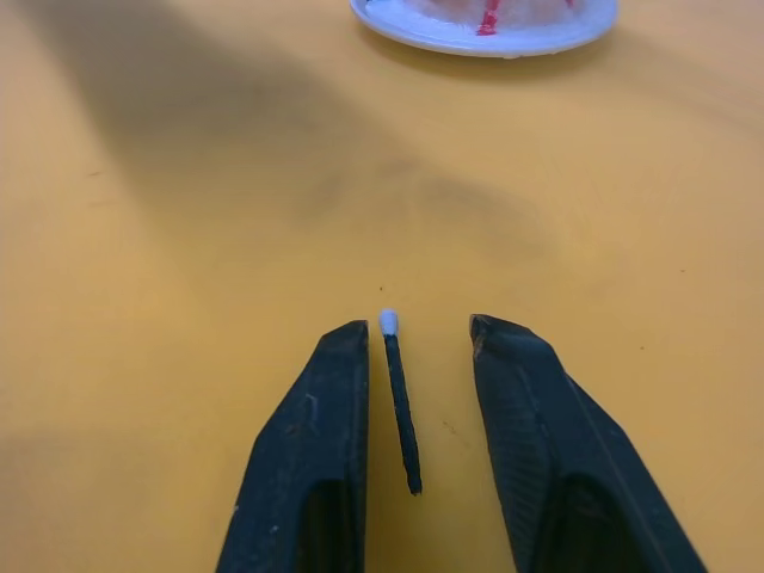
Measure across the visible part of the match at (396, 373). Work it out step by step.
Physical size ≈ 4.0 cm
Edges: (387, 309), (415, 494)
Size in the image = √((415 − 387)² + (494 − 309)²) = 187 px
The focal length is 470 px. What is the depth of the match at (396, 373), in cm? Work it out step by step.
Depth = focal length × physical size / size in the image = 470 × 4.0 / 187 = 10.1 cm
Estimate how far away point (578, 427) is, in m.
0.063
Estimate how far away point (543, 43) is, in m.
0.180
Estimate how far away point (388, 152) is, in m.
0.149
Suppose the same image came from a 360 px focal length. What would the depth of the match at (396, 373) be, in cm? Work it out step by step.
Depth = focal length × physical size / size in the image = 360 × 4.0 / 187 = 7.7 cm
